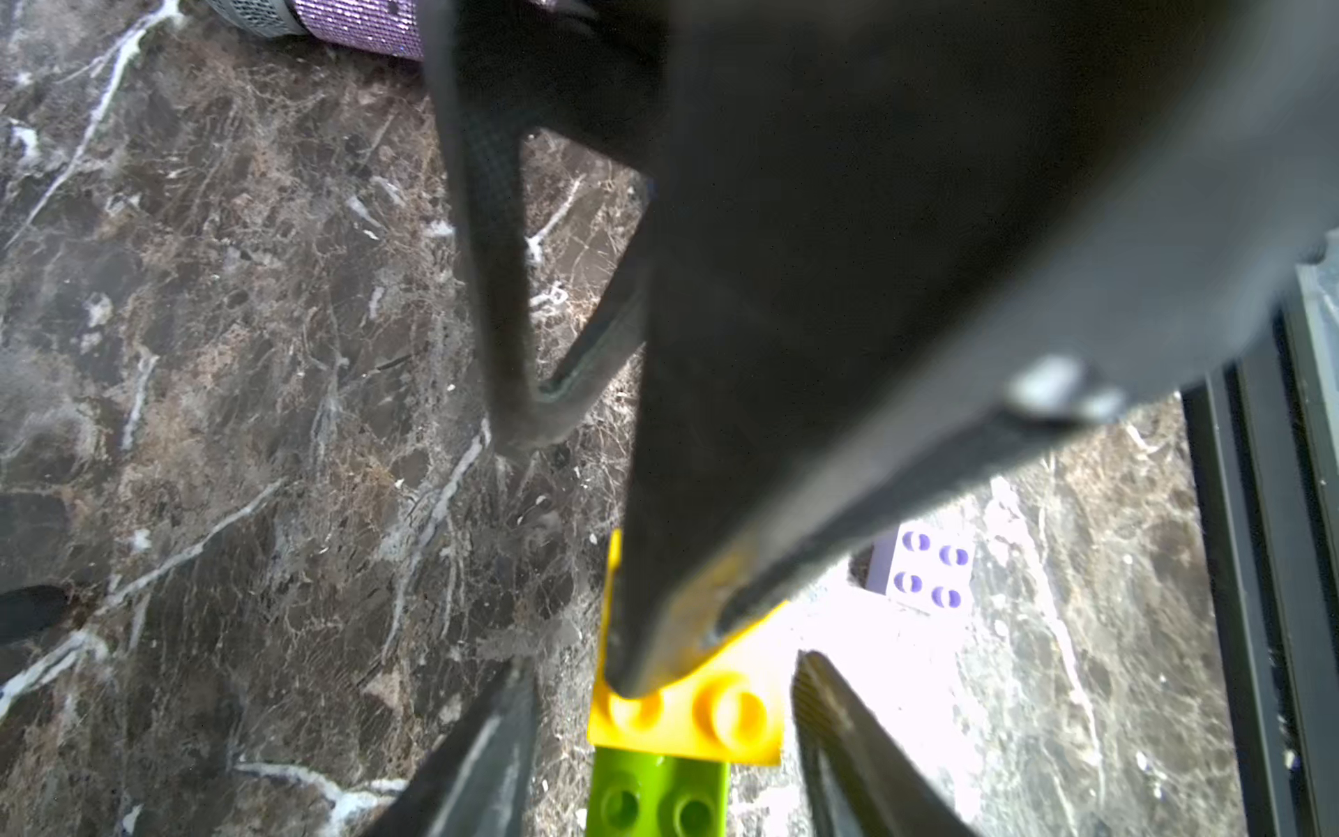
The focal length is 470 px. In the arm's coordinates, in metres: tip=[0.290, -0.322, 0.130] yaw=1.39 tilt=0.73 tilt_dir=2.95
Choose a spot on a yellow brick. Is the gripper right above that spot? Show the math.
Yellow brick: at (688, 718)
Where the gripper would land: (657, 671)
Error right in the image ≈ 0.005 m
Error up in the image ≈ -0.001 m
Image right, in the arm's axes = (cos(yaw), sin(yaw)) = (cos(1.39), sin(1.39)) = (0.180, 0.984)
Image up, in the arm's axes = (-sin(yaw), cos(yaw)) = (-0.984, 0.180)
Move = error right × image right + error up × image up = 0.005 × (0.180, 0.984) + (-0.001) × (-0.984, 0.180) = (0.002, 0.005) m
Goal = tip + move = (0.290, -0.322) + (0.002, 0.005) = (0.292, -0.317) m
Distance to move = √(0.002² + 0.005²) = 0.005 m
Lined up (within 0.02 m)? 0.005 < 0.02, so yes
